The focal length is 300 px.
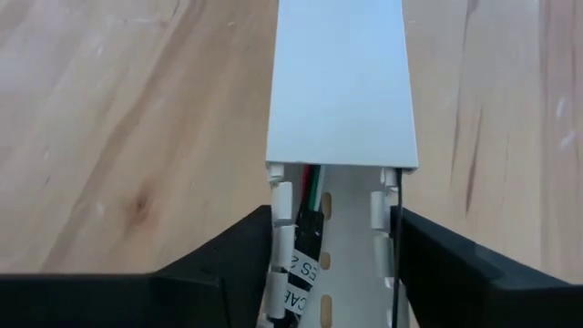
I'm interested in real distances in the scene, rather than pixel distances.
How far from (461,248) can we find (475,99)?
0.12 metres

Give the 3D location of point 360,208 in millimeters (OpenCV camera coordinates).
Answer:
(32, 20, 142)

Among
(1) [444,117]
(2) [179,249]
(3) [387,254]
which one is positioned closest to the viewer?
(3) [387,254]

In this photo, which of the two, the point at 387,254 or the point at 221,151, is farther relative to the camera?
the point at 221,151

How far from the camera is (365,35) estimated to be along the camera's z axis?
106 millimetres

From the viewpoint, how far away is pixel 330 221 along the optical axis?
139 mm

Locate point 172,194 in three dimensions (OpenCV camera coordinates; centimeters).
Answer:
(-5.9, 1.3, 14.4)

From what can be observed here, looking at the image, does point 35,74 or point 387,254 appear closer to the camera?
point 387,254

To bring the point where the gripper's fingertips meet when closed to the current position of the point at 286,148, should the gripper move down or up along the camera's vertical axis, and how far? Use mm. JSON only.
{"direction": "up", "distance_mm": 25}

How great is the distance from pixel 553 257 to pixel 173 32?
0.23 meters

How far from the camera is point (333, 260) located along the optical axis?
0.13 m

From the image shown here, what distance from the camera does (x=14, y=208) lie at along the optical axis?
0.462ft

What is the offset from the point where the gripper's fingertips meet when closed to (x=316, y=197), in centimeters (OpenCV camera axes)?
(-0.1, -0.7, 0.6)

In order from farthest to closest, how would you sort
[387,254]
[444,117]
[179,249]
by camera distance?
[444,117] → [179,249] → [387,254]

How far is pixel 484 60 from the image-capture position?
17.0cm

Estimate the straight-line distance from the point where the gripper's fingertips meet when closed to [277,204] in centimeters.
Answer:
2.3

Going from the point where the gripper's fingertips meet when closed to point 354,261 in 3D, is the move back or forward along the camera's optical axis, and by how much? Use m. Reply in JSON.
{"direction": "forward", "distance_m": 0.025}

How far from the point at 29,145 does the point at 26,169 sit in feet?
0.04

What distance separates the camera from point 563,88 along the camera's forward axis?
0.538ft

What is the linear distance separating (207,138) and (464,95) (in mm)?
142

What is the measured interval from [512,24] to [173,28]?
0.673 feet

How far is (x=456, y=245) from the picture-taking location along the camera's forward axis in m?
0.07

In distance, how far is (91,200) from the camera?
14.2 centimetres

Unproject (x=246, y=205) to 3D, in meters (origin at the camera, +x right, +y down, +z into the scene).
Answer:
(-0.023, 0.018, 0.142)

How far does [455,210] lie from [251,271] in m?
0.11

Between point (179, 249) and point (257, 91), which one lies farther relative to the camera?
point (257, 91)

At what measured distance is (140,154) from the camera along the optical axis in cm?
15.0
